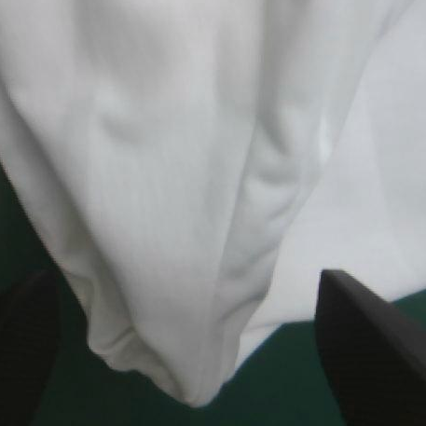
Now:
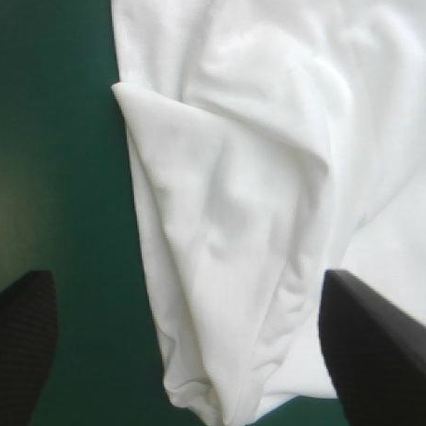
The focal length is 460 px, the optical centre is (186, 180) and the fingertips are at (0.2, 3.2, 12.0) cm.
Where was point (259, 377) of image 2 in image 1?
[232, 329]
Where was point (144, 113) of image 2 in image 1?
out of view
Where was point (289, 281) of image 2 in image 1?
[265, 161]
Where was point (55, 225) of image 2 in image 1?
out of view
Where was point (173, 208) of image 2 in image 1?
[13, 49]
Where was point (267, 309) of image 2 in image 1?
[231, 219]
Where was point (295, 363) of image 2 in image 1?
[282, 280]
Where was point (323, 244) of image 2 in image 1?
[324, 79]
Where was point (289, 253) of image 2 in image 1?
[259, 107]
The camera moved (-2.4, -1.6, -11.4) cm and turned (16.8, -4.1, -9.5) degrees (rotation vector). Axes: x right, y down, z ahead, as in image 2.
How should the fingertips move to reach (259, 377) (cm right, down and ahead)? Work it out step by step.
In image 1: (232, 329)
Lens distortion: small
With the camera's turn undone = (232, 329) rotated by (-16.8, 4.1, 9.5) degrees = (234, 511)
Parallax in y = 511 - 377 = 134 px
Pixels from centre = 511 - 180 = 331 px
Depth = (focal length * move down - pixels from centre * move ahead) / parallax = (460 * (-1.6) - 331 * (-11.4)) / 134 = (-736 - (-3773.4)) / 134 = 3037.4 / 134 = 22.7 cm
Right of the camera = (x - centre x) * depth / focal length = (259 - 186) * 22.7 / 460 = 3.6 cm
Down from the camera = (y - centre y) * depth / focal length = (377 - 180) * 22.7 / 460 = 9.7 cm
Offset = (right, down, depth) - fingertips = (3.6, 9.7, 22.7) - (0.2, 3.2, 12.0) = (3.4, 6.5, 10.7) cm
Between the fingers? no
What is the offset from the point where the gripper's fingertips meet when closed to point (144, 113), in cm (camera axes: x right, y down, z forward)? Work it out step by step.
In image 1: out of view, so can't triangulate
Depth ~ 24.1 cm
Right of the camera = (x - centre x) * depth / focal length = (144 - 186) * 24.1 / 460 = -2.2 cm
Down from the camera = (y - centre y) * depth / focal length = (113 - 180) * 24.1 / 460 = -3.5 cm
Offset = (right, down, depth) - fingertips = (-2.2, -3.5, 24.1) - (0.2, 3.2, 12.0) = (-2.4, -6.7, 12.1) cm
Between the fingers? no
